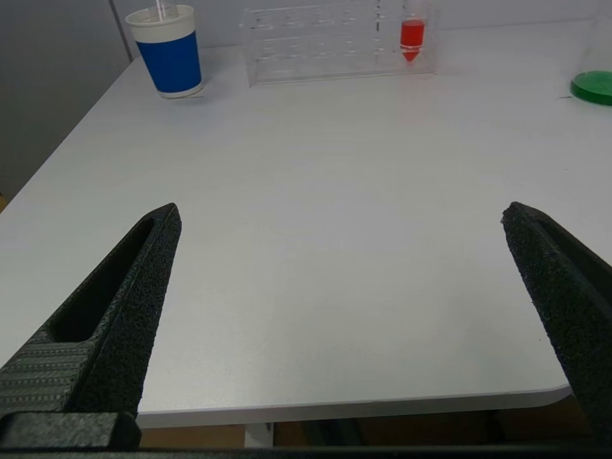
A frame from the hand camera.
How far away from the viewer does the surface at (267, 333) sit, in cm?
Maybe 24.9cm.
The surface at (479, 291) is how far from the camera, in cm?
That's 26.0cm.
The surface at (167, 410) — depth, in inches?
Around 8.6in.
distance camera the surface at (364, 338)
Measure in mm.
242mm from the camera.
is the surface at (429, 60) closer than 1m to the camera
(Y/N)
Y
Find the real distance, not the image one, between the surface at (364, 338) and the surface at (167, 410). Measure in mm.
About 115mm, straight-line.
